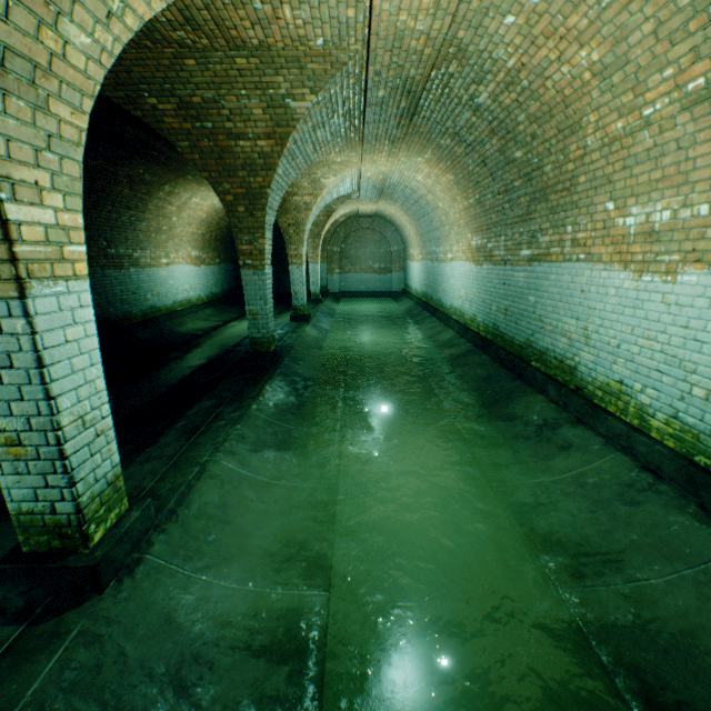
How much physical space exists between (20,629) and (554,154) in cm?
657

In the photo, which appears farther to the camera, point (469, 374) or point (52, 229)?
point (469, 374)

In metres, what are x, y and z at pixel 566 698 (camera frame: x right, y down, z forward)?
(1.21, 1.96, 2.04)

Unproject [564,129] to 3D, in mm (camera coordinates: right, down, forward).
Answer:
(2453, -2648, 4164)

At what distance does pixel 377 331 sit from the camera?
40.9 ft

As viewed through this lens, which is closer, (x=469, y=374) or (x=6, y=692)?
(x=6, y=692)

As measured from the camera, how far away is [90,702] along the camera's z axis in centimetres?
173

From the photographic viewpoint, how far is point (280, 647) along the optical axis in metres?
2.20

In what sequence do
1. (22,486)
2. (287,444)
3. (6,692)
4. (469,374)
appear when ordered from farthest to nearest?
(469,374)
(287,444)
(22,486)
(6,692)

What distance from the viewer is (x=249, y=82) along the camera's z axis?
466 cm

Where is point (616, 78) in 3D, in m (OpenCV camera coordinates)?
(2.37, -2.52, 3.23)

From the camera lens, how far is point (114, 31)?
205 cm

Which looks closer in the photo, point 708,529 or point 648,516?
point 708,529

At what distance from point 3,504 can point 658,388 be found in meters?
6.77

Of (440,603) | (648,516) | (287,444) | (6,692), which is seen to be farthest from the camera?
(287,444)

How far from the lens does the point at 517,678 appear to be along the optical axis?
2137 mm

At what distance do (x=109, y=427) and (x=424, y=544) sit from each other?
2.68 m

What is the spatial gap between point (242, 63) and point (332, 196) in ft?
24.5

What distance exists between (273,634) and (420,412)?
13.1 feet

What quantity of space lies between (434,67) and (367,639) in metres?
6.14

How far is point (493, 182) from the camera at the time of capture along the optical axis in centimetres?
648

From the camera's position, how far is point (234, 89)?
4.75 m

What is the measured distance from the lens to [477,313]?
335 inches
